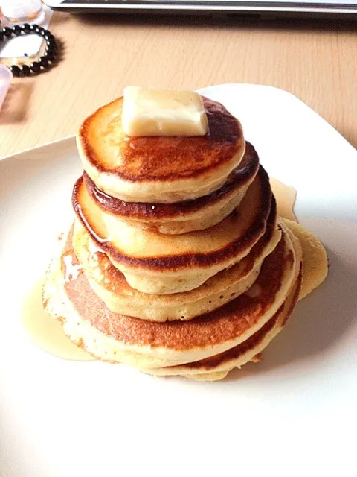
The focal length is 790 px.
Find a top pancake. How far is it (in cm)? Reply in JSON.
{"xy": [159, 157], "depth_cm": 38.4}
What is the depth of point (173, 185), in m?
0.378
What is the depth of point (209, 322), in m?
0.428
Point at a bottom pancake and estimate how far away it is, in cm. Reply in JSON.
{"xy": [200, 365], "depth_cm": 42.9}
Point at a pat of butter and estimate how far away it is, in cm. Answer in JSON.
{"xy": [163, 112], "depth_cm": 38.5}
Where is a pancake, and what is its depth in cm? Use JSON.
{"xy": [171, 334], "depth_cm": 42.2}
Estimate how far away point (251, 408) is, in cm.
41.9
